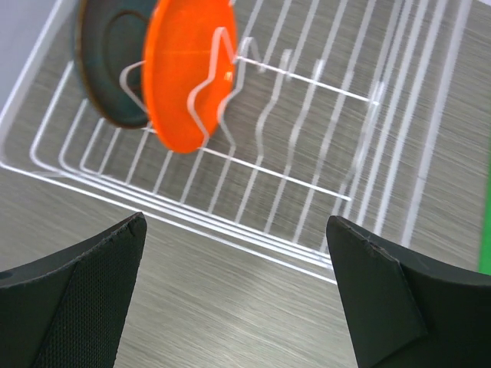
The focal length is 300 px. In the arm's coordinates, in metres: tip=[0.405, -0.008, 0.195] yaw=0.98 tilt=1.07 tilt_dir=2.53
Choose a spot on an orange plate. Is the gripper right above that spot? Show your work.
Orange plate: at (182, 26)
Where the gripper would land: (234, 234)
Gap right in the picture ≈ -0.045 m
Gap up in the picture ≈ 0.162 m
Picture right, in the arm's axes = (cos(yaw), sin(yaw)) = (cos(0.98), sin(0.98)) = (0.557, 0.830)
Picture up, in the arm's axes = (-sin(yaw), cos(yaw)) = (-0.830, 0.557)
Move = gap right × picture right + gap up × picture up = -0.045 × (0.557, 0.830) + 0.162 × (-0.830, 0.557) = (-0.160, 0.053) m
New position = tip + move = (0.405, -0.008) + (-0.160, 0.053) = (0.245, 0.045) m
Distance to move = √((-0.160)² + 0.053²) = 0.169 m
Lined up (within 0.02 m)? 0.169 ≥ 0.02, so no
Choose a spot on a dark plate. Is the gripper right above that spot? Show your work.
Dark plate: at (110, 27)
Where the gripper would land: (234, 234)
Gap right in the picture ≈ -0.102 m
Gap up in the picture ≈ 0.159 m
Picture right, in the arm's axes = (cos(yaw), sin(yaw)) = (cos(0.98), sin(0.98)) = (0.557, 0.830)
Picture up, in the arm's axes = (-sin(yaw), cos(yaw)) = (-0.830, 0.557)
Move = gap right × picture right + gap up × picture up = -0.102 × (0.557, 0.830) + 0.159 × (-0.830, 0.557) = (-0.189, 0.004) m
New position = tip + move = (0.405, -0.008) + (-0.189, 0.004) = (0.216, -0.004) m
Distance to move = √((-0.189)² + 0.004²) = 0.189 m
Lined up (within 0.02 m)? 0.189 ≥ 0.02, so no
